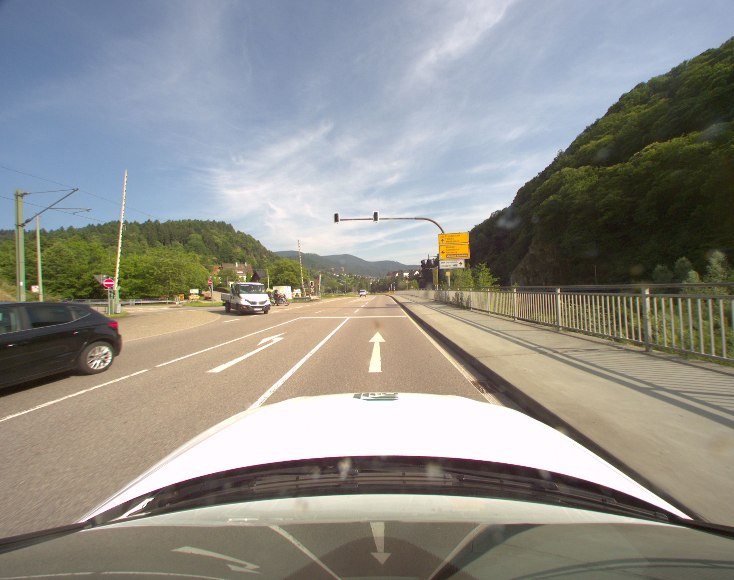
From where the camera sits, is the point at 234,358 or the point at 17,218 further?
the point at 17,218

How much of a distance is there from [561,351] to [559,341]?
0.92m

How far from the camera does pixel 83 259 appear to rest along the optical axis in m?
62.7

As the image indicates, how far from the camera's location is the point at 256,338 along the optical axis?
9.13 metres

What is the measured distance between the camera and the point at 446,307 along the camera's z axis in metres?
17.1

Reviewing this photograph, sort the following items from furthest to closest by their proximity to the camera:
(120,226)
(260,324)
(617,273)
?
(617,273), (120,226), (260,324)

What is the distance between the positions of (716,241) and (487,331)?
76.9 m

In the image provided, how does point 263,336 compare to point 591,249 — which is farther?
point 591,249

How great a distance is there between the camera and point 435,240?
2037 centimetres

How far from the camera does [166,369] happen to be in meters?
5.64

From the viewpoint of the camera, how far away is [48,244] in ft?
229

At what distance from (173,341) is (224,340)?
1.58 meters

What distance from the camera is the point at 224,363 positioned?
5.97 meters

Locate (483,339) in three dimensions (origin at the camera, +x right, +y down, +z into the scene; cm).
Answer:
(281, 129, 693)

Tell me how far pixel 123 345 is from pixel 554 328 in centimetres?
1059

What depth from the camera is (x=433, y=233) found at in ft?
66.8

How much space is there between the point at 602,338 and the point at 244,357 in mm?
8809

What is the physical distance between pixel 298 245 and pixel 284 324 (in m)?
28.3

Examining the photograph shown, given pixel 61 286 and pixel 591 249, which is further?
pixel 591 249

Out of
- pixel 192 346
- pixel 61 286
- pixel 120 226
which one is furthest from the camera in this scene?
pixel 61 286

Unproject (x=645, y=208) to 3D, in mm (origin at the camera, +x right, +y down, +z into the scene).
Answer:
(64511, -18763, 64897)

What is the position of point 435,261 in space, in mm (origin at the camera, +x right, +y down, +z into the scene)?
(4712, -2003, 20579)

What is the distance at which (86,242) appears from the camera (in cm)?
7849
